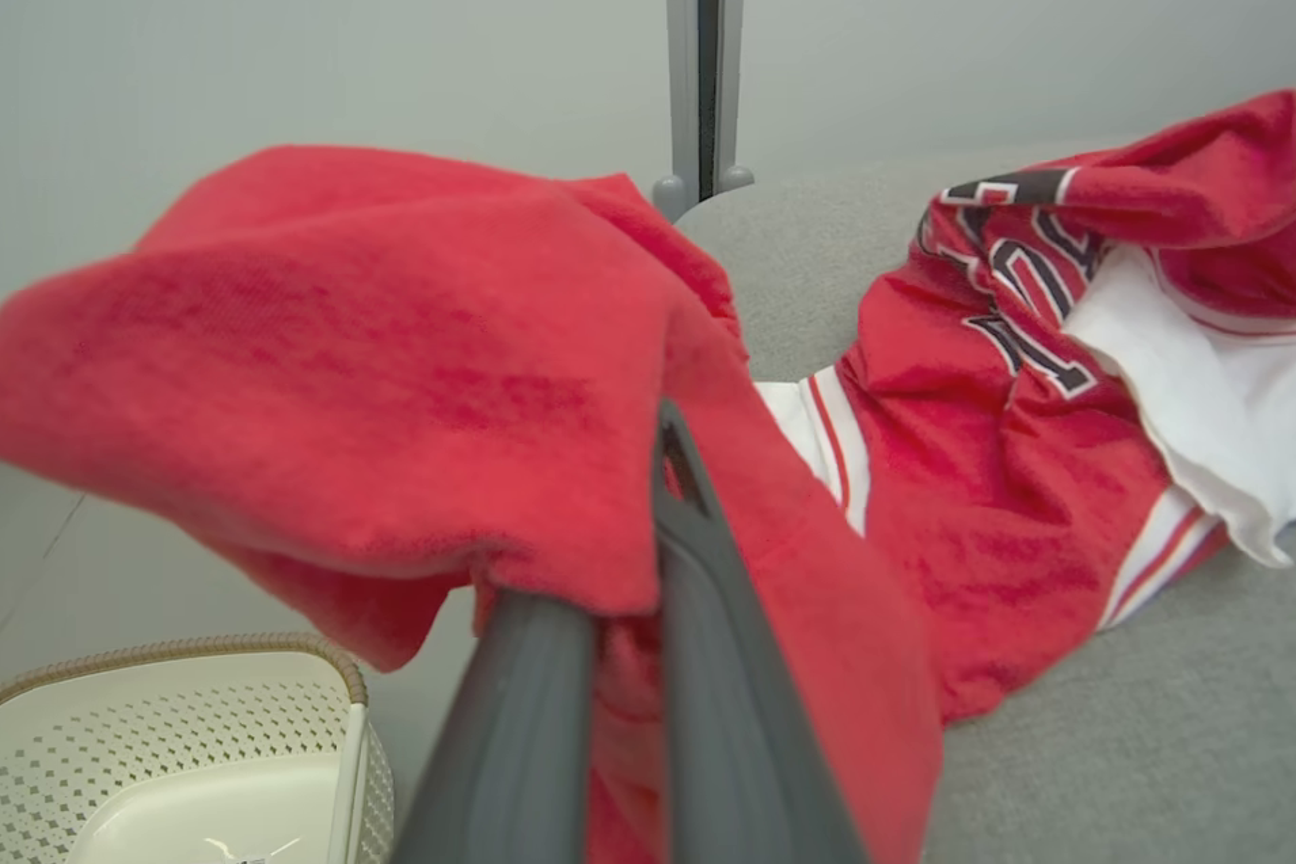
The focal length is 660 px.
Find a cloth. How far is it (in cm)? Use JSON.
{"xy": [1120, 389], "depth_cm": 22.6}
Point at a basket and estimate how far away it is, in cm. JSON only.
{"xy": [167, 758], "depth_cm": 48.6}
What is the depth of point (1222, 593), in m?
0.199
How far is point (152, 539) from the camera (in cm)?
71.3
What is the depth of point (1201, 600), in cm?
19.9
